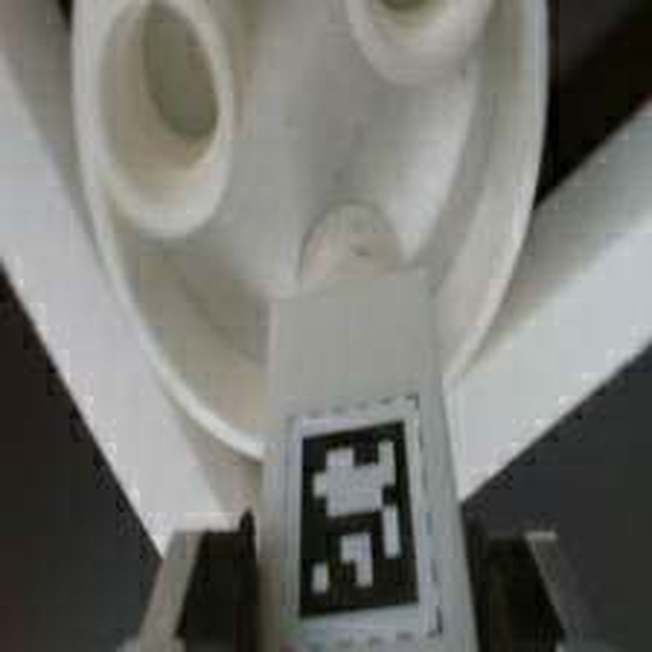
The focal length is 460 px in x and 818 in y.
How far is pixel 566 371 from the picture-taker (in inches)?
4.75

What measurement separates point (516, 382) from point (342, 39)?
0.068m

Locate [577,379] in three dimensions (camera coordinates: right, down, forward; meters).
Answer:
(0.065, 0.009, 0.121)

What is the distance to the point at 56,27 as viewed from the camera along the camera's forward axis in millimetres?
119

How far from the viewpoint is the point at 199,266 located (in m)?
0.132

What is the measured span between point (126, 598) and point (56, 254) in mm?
93

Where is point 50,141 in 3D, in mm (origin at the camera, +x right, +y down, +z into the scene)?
(-64, -23, 106)

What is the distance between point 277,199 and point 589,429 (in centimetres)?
11.7

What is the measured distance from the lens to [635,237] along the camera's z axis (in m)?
0.113

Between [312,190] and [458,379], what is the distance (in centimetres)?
4.9

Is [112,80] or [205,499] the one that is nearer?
[112,80]

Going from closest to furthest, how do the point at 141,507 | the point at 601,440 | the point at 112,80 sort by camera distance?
the point at 112,80, the point at 141,507, the point at 601,440

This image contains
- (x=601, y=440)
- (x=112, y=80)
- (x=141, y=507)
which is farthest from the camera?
(x=601, y=440)

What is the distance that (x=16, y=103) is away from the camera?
102mm

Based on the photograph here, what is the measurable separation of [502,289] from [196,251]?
8.3cm

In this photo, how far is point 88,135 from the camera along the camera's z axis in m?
0.103

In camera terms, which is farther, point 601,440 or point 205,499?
point 601,440

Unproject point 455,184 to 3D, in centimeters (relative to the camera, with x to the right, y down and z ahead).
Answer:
(3.4, -2.1, 12.7)

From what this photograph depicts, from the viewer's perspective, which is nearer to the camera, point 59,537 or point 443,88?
point 443,88

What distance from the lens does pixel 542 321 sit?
118 millimetres

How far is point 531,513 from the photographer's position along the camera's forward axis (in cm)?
16.9

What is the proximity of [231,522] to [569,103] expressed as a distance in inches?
4.66

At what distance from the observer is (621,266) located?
0.375 ft
